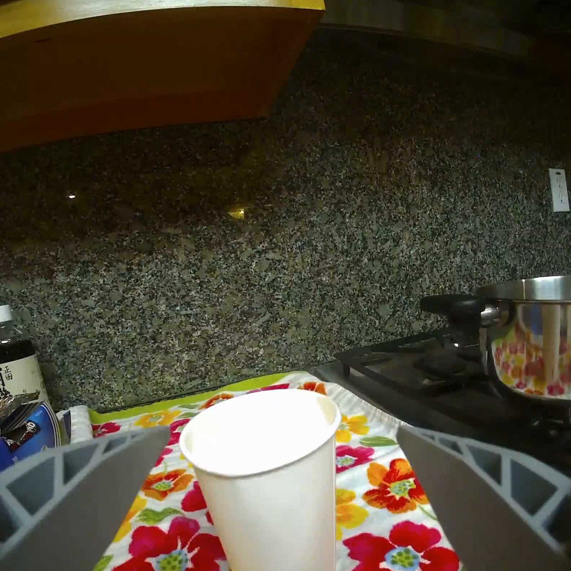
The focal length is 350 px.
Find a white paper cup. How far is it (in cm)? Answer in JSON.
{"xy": [258, 450], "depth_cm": 21.0}
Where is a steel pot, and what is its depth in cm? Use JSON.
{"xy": [566, 341], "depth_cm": 23.5}
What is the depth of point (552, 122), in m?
0.760
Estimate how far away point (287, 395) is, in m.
0.214
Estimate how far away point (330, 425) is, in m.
0.164
